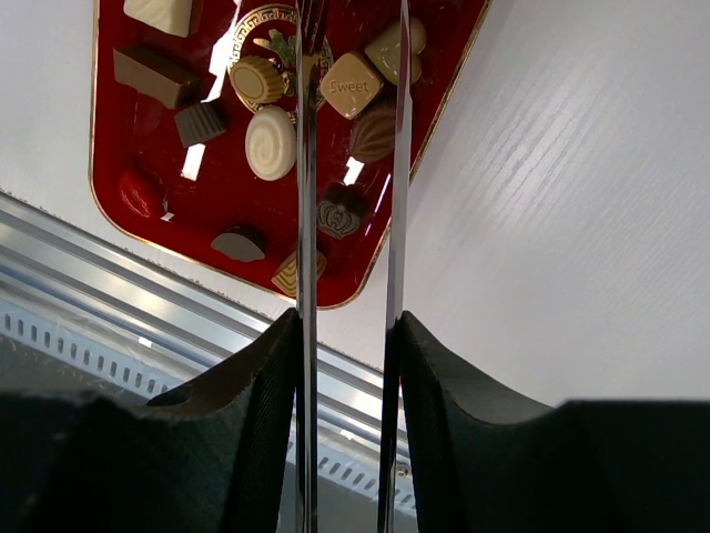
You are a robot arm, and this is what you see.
Input: Roughly how far is the tan square chocolate at (352, 86) from the spot at pixel (328, 130) in the actual scene? Answer in a sentence.
Output: Going straight from the tan square chocolate at (352, 86) to the spot at pixel (328, 130) covers 1.1 inches.
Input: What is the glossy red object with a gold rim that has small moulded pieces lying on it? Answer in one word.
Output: Tray
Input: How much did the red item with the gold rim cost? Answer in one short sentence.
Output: The photo doesn't show its price, so I can't tell.
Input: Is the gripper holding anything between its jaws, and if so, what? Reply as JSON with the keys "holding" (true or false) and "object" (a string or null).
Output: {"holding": false, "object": null}
